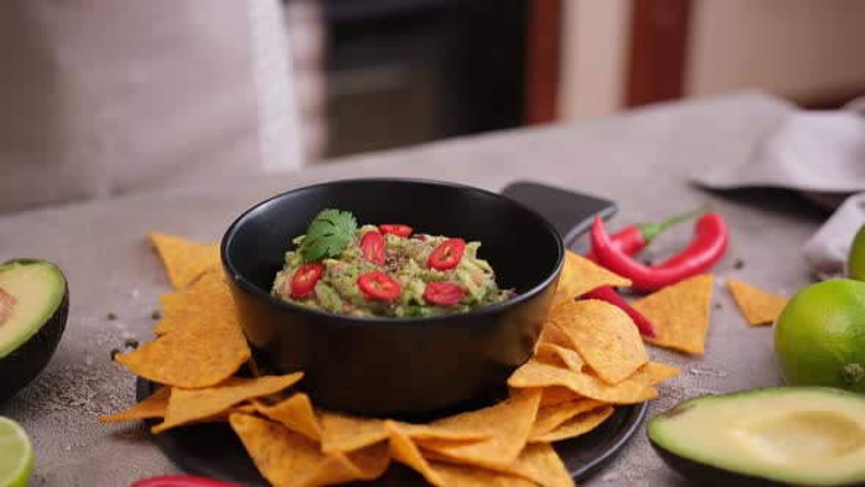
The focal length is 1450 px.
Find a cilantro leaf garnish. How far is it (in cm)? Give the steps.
Pixel: (327, 235)
Endpoints: (304, 255), (352, 214)
Apparent size = sqrt((352 - 304)^2 + (255 - 214)^2) = 63 px
Real size ≈ 2.7 cm
Depth = focal length * real size / apparent size = 1450 * 2.7 / 63 = 62.1 cm
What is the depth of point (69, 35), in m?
0.90
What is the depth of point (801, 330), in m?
0.63
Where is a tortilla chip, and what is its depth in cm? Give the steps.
Pixel: (219, 398)
Endpoints: (151, 430), (302, 373)
Apparent size = sqrt((302 - 151)^2 + (430 - 373)^2) = 161 px
Real size ≈ 6.5 cm
Depth = focal length * real size / apparent size = 1450 * 6.5 / 161 = 58.5 cm
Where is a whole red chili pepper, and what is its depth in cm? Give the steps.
Pixel: (670, 267)
Endpoints: (600, 263), (726, 247)
Apparent size = sqrt((726 - 600)^2 + (263 - 247)^2) = 127 px
Real size ≈ 6.6 cm
Depth = focal length * real size / apparent size = 1450 * 6.6 / 127 = 75.4 cm
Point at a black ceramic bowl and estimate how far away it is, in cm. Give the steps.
Pixel: (398, 343)
Endpoints: (236, 299), (550, 299)
Apparent size = 550 - 236 = 314 px
Real size ≈ 12.6 cm
Depth = focal length * real size / apparent size = 1450 * 12.6 / 314 = 58.2 cm
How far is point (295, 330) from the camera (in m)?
0.57
